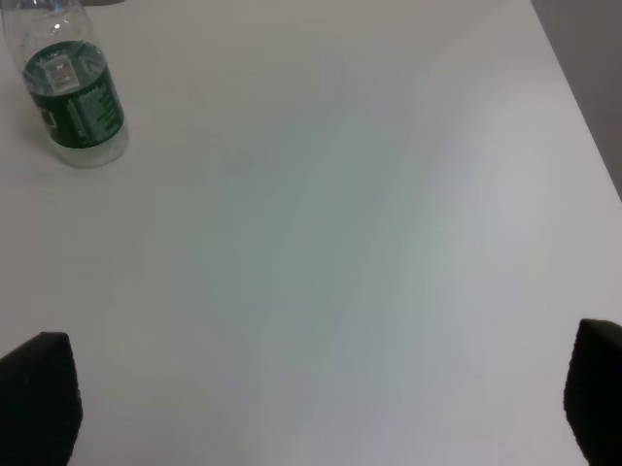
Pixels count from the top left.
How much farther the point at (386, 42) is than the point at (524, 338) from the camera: 19.6cm.
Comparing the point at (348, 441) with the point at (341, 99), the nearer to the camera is the point at (348, 441).
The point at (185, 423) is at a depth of 33.3cm.
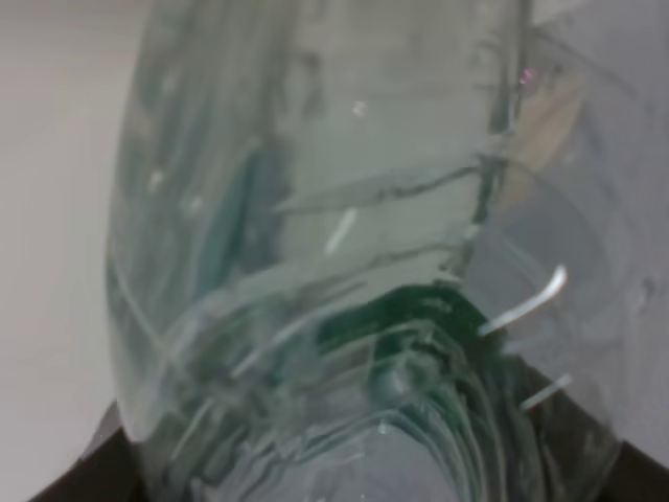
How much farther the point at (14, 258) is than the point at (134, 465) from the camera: 11.0cm.
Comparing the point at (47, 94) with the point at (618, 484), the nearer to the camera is the point at (618, 484).
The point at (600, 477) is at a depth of 9.7cm.
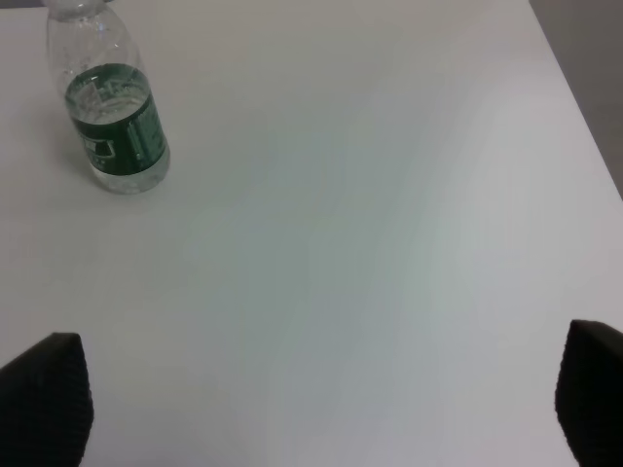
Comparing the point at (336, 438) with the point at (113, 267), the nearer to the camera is the point at (336, 438).
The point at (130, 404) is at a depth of 33.7cm.
